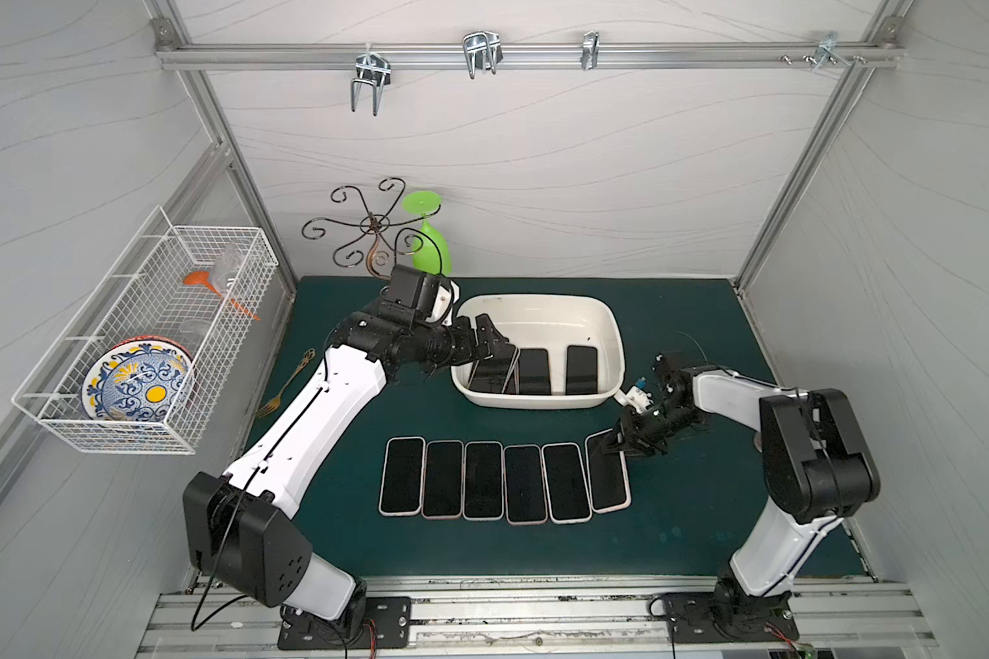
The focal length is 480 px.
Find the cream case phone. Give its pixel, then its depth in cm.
(563, 471), 90.4 cm
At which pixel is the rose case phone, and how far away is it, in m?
(444, 462), 0.920 m
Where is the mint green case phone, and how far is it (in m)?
(482, 482), 0.890 m
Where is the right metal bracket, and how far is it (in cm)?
(827, 49), 78.1 cm
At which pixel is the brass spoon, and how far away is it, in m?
(270, 405), 0.997 m
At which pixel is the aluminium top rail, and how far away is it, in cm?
(167, 50), 77.9 cm
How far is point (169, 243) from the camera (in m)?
0.76
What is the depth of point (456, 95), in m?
0.90
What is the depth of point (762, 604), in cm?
65.1
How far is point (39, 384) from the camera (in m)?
0.57
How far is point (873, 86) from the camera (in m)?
0.86
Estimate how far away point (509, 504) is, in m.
0.86
